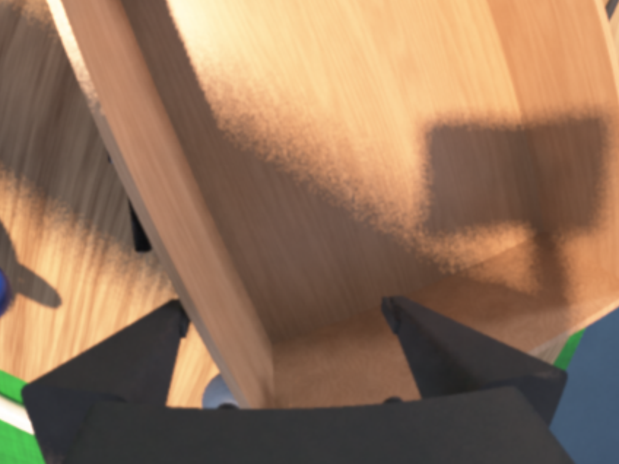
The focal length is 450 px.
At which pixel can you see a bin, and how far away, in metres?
(345,91), 0.214 metres

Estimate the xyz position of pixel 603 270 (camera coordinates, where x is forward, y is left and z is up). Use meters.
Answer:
(0.197, -0.151, -0.023)

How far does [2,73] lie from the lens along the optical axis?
191 millimetres

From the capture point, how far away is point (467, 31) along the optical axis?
210 millimetres

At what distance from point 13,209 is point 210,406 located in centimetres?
15.8

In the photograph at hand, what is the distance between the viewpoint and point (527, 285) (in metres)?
0.216

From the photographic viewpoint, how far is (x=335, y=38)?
0.671 feet

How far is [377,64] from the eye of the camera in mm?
211

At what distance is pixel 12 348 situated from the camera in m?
0.247

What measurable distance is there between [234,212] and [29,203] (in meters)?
0.118

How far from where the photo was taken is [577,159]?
0.190m

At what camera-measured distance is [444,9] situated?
20.5 centimetres

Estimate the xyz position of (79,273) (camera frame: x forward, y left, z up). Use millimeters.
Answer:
(234, 131, -26)
